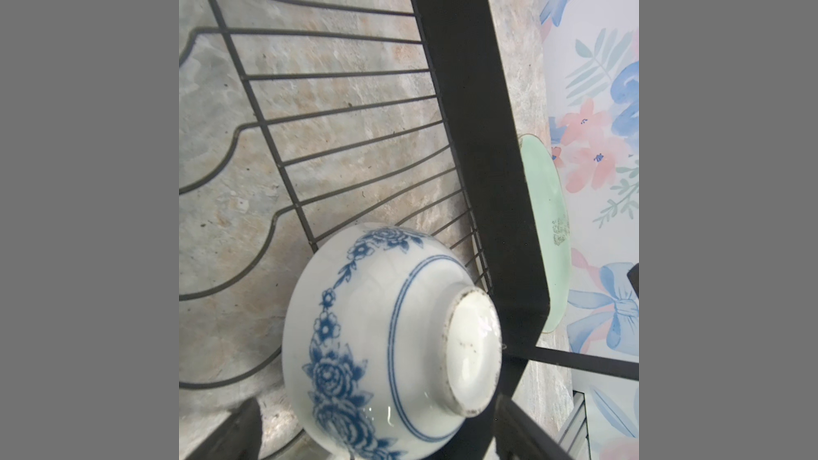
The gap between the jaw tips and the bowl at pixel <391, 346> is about 0.8 inches.
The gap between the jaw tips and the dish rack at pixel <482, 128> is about 7.7 inches.
